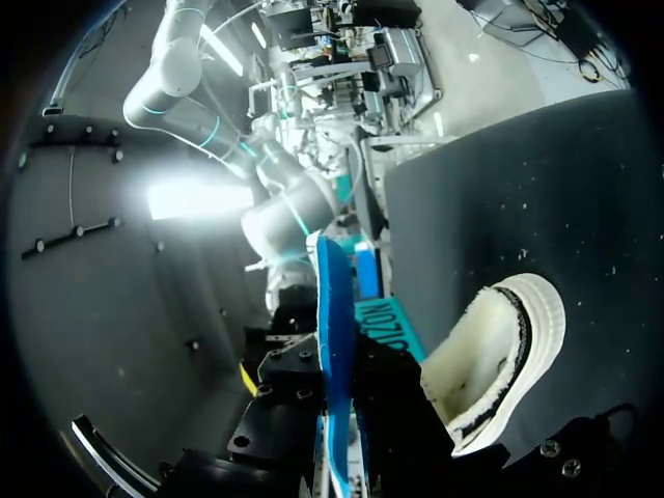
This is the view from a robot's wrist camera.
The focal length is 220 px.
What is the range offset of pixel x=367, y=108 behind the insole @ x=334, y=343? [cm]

241.9

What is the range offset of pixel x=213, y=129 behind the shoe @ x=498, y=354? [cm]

30.5

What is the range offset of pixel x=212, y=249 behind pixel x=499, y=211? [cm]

304.0

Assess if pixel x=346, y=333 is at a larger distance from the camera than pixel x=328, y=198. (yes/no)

no

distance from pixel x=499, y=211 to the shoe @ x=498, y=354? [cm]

12.2

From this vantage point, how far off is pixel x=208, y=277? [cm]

303.4

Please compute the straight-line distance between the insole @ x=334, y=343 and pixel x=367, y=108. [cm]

319.1

